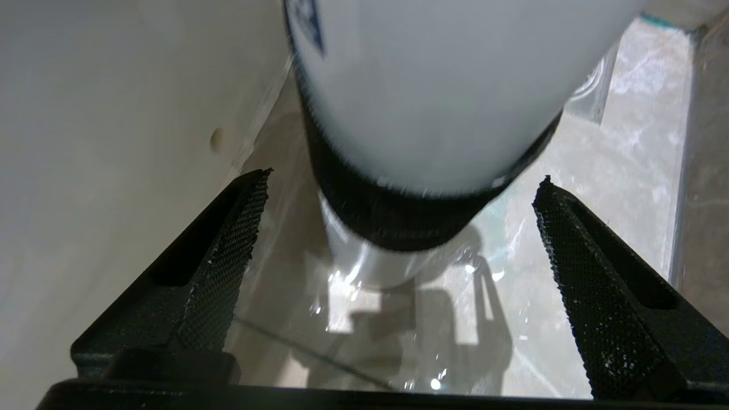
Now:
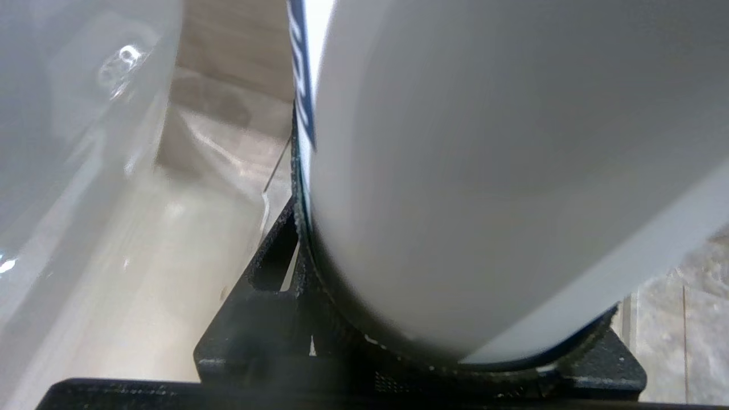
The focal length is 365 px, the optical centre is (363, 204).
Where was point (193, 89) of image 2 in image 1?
out of view
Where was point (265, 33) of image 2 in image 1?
out of view
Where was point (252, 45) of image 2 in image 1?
out of view
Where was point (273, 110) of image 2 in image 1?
out of view
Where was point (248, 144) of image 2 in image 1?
out of view
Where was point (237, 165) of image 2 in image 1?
out of view
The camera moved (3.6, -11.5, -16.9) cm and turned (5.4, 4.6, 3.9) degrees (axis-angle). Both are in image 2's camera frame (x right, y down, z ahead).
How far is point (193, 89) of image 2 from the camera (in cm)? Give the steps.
Match in image 1: out of view, so can't triangulate
Estimated depth: about 54.4 cm
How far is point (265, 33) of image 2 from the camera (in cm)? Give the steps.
Match in image 1: out of view, so can't triangulate
Estimated depth: about 43.8 cm
